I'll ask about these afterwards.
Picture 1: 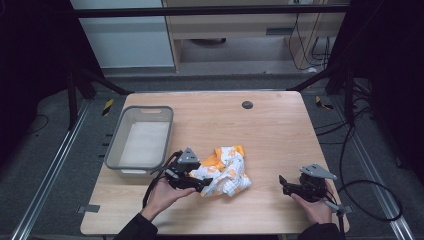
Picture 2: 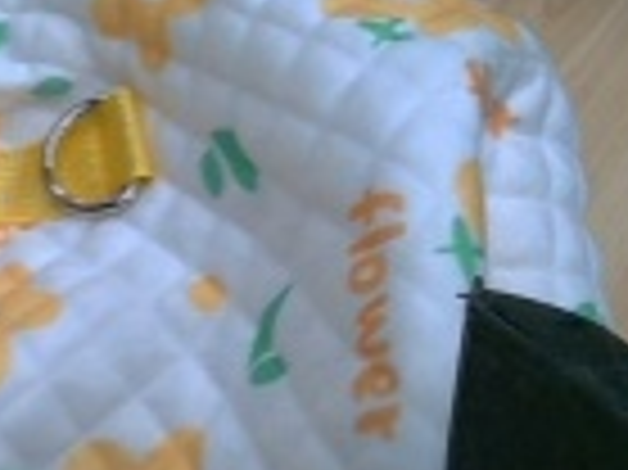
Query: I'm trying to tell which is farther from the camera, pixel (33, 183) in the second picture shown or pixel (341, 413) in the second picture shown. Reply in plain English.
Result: pixel (33, 183) in the second picture shown
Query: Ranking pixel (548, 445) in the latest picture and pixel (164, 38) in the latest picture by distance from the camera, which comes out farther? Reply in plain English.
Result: I think pixel (164, 38) in the latest picture.
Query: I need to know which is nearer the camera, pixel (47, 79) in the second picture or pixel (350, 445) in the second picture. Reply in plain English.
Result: Pixel (350, 445) in the second picture, I think.
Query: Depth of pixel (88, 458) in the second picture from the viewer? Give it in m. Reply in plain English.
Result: I'd estimate 0.147 metres.
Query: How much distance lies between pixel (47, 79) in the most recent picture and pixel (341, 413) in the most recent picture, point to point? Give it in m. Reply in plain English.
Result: About 0.092 metres.
